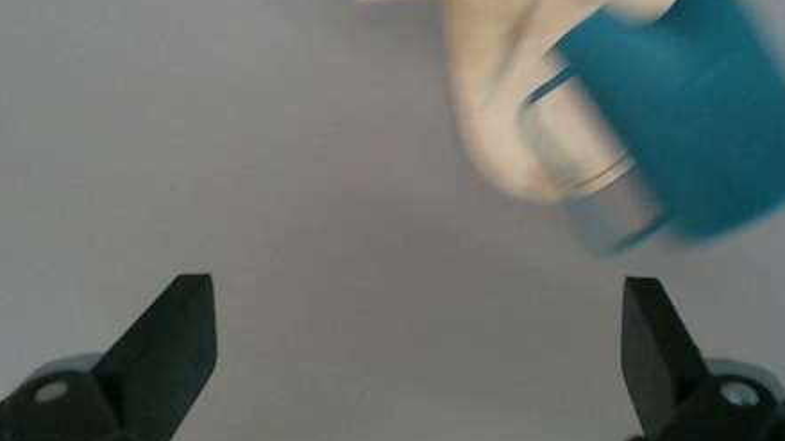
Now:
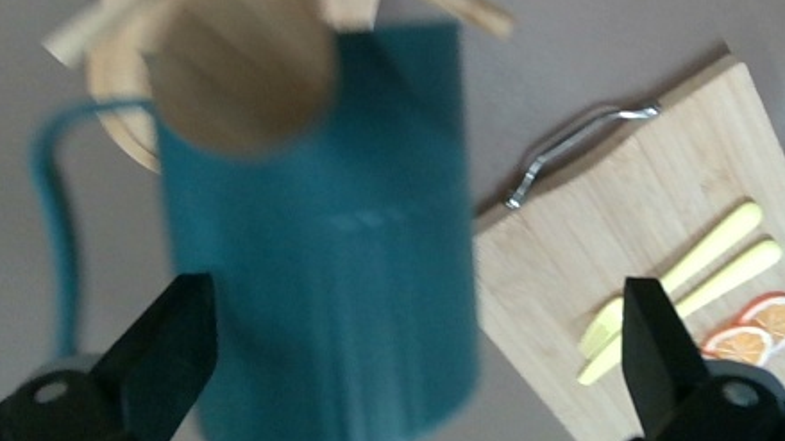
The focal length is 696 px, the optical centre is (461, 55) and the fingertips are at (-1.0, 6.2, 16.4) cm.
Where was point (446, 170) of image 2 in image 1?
[745, 34]
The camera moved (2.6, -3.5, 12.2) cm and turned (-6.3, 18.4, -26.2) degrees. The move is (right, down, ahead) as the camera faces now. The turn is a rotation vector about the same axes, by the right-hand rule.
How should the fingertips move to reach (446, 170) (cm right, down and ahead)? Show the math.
In image 1: (745, 34)
Lens distortion: small
With the camera's turn undone = (745, 34) rotated by (6.3, -18.4, 26.2) degrees = (513, 34)
Parallax in y = 34 - 170 = -136 px
Pixels from centre = 34 - 55 = -21 px
Depth = (focal length · move down - pixels from centre · move ahead) / parallax = (696 · (-3.5) - (-21) · 12.2) / (-136) = (-2436 - (-256.2)) / (-136) = -2179.8 / (-136) = 16.0 cm
Right of the camera = (x - centre x) · depth / focal length = (446 - 461) · 16.0 / 696 = -0.3 cm
Down from the camera = (y - centre y) · depth / focal length = (170 - 55) · 16.0 / 696 = 2.6 cm
From the fingertips = (right, down, depth) - fingertips = (-0.3, 2.6, 16.0) - (-1.0, 6.2, 16.4) = (0.7, -3.6, -0.4) cm
Between the fingers? no
